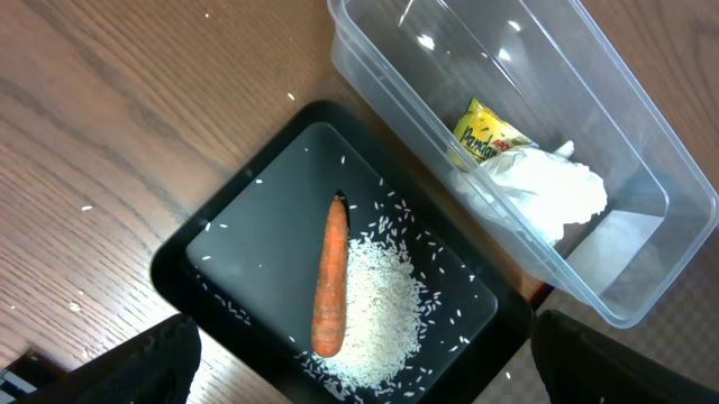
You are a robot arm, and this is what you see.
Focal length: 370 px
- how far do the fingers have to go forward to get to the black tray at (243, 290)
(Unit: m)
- about 0.166 meters
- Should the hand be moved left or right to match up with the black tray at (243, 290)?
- left
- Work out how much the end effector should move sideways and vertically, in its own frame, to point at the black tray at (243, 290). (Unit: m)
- left by 0.097 meters and down by 0.124 meters
